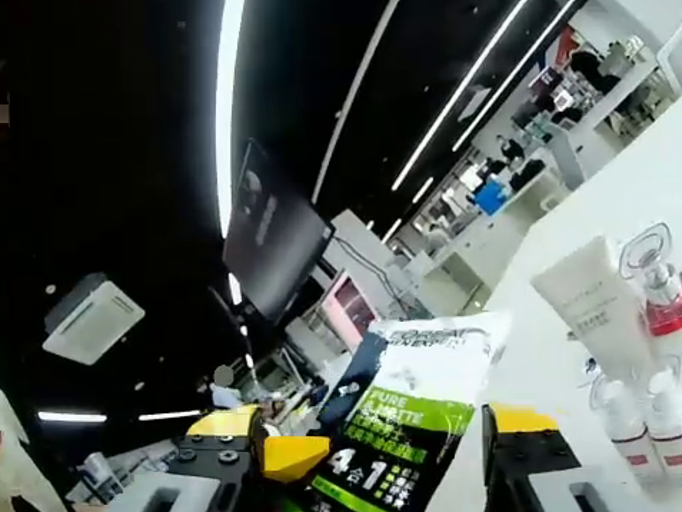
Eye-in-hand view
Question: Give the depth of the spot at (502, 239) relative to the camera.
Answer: 252.3 centimeters

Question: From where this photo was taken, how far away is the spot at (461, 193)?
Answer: 518.8 centimeters

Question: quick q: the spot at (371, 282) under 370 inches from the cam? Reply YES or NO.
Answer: YES

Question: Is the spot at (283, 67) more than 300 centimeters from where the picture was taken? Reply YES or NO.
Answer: NO

